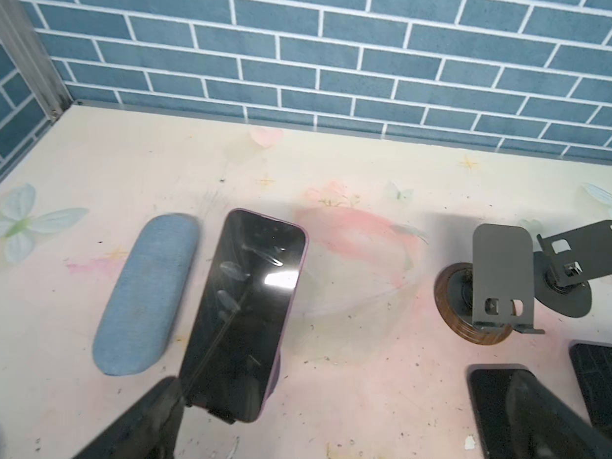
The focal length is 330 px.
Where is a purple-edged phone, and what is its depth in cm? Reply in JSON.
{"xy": [229, 373], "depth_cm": 25.6}
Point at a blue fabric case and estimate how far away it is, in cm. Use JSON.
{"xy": [130, 343], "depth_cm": 30.0}
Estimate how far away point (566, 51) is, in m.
0.481
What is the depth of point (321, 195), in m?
0.470
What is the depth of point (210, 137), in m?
0.520
